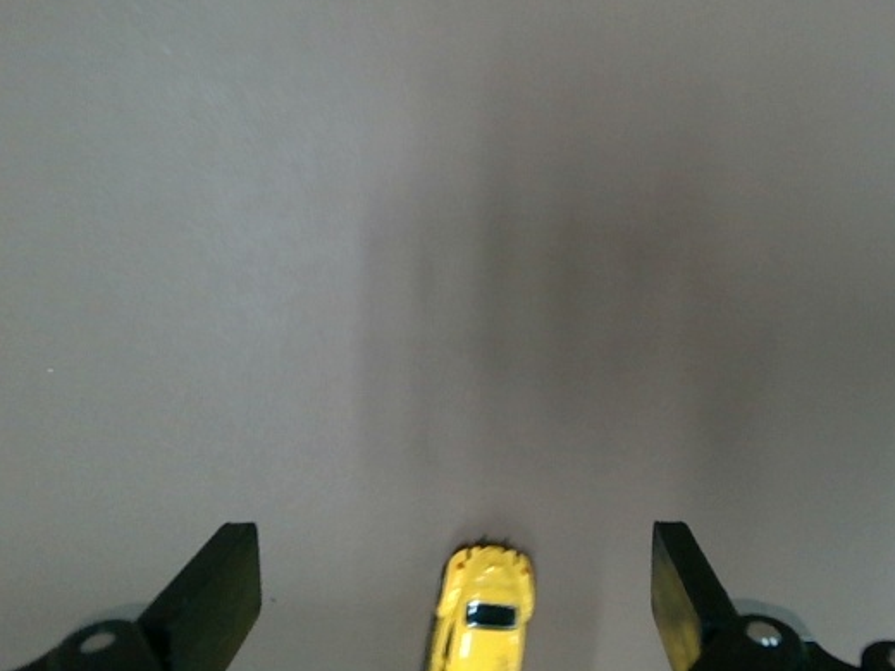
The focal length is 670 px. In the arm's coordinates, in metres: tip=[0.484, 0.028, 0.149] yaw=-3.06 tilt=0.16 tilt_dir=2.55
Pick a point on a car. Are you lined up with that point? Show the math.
Car: pixel (486, 627)
Spot straight below the gripper: (436, 358)
Error right in the picture ~ 0.017 m
Error up in the picture ~ -0.120 m
Picture right, in the arm's axes = (cos(yaw), sin(yaw)) = (cos(-3.06), sin(-3.06)) = (-0.997, -0.082)
Picture up, in the arm's axes = (-sin(yaw), cos(yaw)) = (0.082, -0.997)
Move = error right * picture right + error up * picture up = 0.017 * (-0.997, -0.082) + (-0.120) * (0.082, -0.997) = (-0.027, 0.118) m
Target = tip + move = (0.484, 0.028) + (-0.027, 0.118) = (0.457, 0.146) m
Distance to move = sqrt((-0.027)**2 + 0.118**2) = 0.121 m
Lined up (within 0.02 m)? 0.121 >= 0.02, so no
